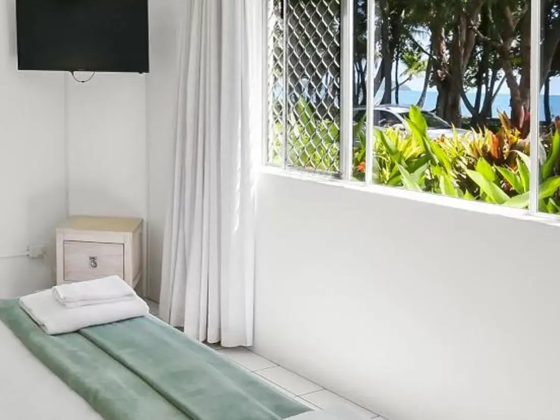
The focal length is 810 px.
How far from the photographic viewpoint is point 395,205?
385 cm

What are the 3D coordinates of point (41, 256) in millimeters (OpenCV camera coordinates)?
(-1614, 319, 5313)

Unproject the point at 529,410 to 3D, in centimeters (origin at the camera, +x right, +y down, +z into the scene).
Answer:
(93, 78, 337)

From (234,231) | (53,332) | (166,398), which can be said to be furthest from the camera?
(234,231)

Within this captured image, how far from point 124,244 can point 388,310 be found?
1800 mm

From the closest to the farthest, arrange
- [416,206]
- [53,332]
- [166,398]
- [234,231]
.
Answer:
[166,398]
[53,332]
[416,206]
[234,231]

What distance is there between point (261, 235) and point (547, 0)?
1878 mm

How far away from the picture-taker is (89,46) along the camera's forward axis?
4.95 m

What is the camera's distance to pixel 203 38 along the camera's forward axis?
15.3 ft

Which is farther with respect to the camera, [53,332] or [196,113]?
[196,113]

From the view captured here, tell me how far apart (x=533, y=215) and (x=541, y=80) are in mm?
524

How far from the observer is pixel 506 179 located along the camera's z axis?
3609 millimetres

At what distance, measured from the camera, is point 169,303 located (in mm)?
4996

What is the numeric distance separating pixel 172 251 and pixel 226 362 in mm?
2477

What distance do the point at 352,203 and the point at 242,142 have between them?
82cm

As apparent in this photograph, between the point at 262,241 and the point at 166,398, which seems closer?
the point at 166,398

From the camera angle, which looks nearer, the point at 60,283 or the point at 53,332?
the point at 53,332

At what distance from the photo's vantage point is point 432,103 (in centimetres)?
392

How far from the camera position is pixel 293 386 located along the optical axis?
4.21m

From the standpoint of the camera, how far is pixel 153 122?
534 cm

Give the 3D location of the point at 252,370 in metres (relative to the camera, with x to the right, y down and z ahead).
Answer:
(-0.16, 0.88, 4.50)

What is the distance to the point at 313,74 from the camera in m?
4.52

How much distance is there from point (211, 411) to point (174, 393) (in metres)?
0.15
